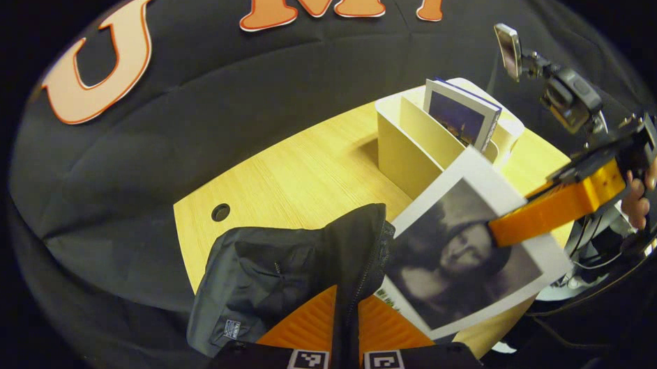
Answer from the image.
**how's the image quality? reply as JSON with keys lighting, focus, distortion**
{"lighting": "table well lit, dark surroundings", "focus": "slightly soft", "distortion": "strong fisheye with dark corners"}

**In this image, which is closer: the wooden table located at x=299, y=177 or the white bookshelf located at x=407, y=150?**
white bookshelf

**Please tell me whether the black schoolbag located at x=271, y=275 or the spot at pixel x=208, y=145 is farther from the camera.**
spot at pixel x=208, y=145

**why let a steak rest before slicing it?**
so it holds onto more juice

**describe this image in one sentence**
A wide-angle gripper view of a light wood table holding a black bag and a cream rack with books in it, while a second orange gripper on the right holds a white-bordered book or print with a dark portrait on it.

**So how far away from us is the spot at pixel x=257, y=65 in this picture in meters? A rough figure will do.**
0.41

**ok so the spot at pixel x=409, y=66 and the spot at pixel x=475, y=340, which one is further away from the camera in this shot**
spot at pixel x=409, y=66

